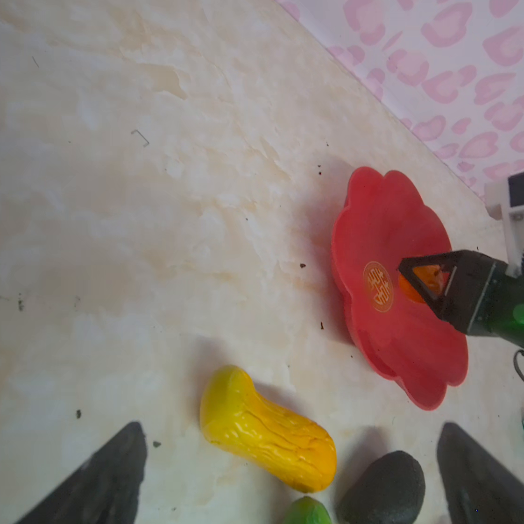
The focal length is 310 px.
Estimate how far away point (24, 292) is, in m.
0.18
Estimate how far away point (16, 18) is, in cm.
21.3
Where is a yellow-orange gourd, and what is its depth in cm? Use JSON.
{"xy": [251, 428], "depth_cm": 19.7}
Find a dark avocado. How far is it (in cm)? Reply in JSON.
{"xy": [379, 505], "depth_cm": 25.4}
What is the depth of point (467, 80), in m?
0.53
